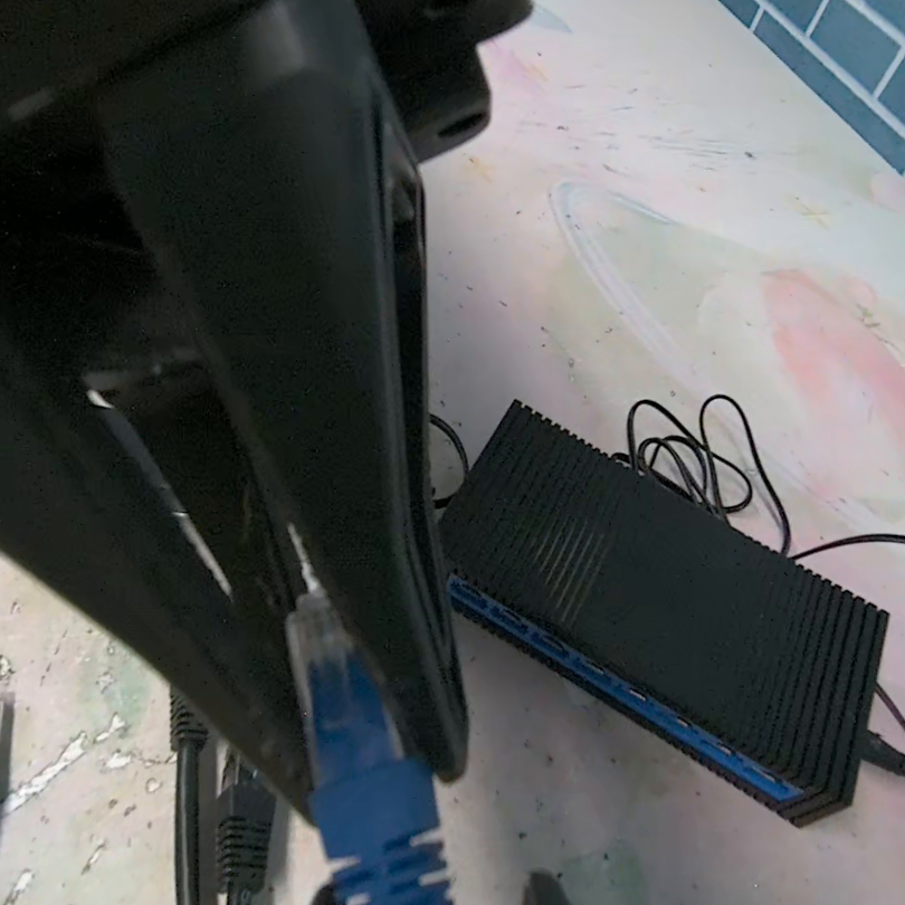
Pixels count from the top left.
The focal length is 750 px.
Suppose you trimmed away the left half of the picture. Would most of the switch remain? Yes.
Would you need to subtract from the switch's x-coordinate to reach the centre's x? Yes.
